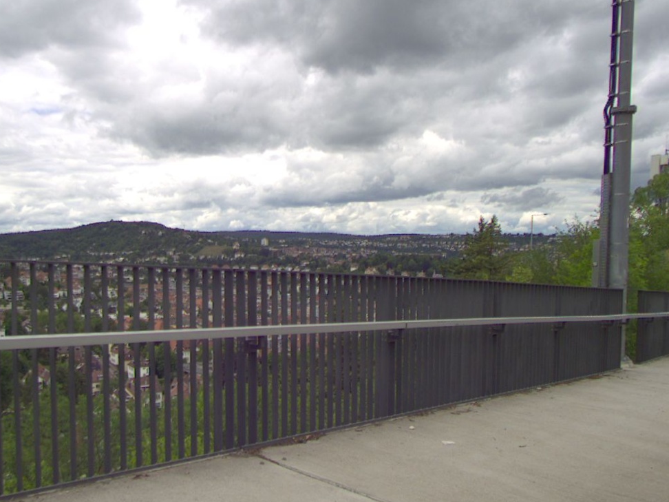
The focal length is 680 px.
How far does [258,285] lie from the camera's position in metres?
5.03

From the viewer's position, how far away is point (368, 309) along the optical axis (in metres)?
6.16

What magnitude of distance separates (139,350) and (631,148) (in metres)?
10.6

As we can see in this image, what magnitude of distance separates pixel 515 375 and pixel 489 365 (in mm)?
691

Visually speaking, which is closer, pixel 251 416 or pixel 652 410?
pixel 652 410

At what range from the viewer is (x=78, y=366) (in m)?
3.86

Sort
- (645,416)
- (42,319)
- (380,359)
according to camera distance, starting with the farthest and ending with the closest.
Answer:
(645,416) > (380,359) > (42,319)

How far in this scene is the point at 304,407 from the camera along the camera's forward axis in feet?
53.8

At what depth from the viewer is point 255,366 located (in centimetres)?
508

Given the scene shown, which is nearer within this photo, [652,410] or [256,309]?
[256,309]

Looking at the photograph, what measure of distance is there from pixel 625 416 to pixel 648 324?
6397 millimetres

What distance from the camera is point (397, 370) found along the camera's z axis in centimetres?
654

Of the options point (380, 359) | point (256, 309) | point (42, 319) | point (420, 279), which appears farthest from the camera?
point (420, 279)

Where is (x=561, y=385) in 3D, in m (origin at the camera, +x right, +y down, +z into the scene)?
(2.85, 1.67, 9.24)

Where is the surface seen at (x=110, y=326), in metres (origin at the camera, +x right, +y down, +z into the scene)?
(-1.35, 0.44, 3.97)

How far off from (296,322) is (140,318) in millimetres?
1396

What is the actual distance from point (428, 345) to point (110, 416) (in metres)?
32.2

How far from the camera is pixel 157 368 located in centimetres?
432

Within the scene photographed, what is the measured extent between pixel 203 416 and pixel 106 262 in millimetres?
12751

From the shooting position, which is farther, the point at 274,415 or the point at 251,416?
the point at 251,416

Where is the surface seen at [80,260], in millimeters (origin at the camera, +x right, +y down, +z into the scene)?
(-1530, 52, 3962)

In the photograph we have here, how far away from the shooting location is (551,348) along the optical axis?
9.48 m

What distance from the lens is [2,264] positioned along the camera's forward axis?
349 cm
